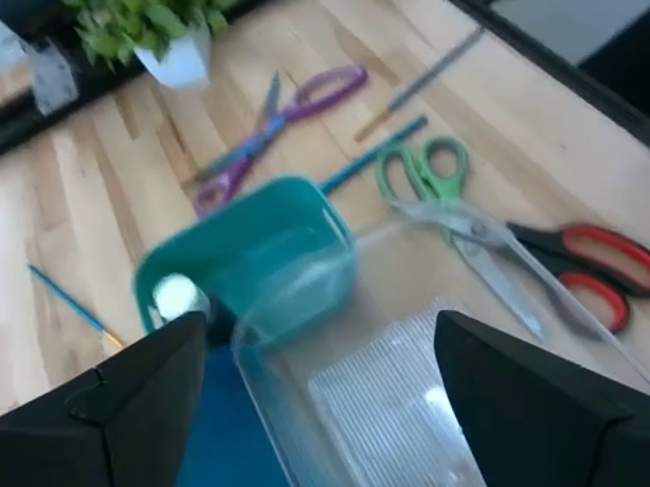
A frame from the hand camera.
point (136, 226) z distance from camera:
42cm.
point (243, 86) z distance from camera:
49cm.
point (327, 181) z distance from camera:
40cm.
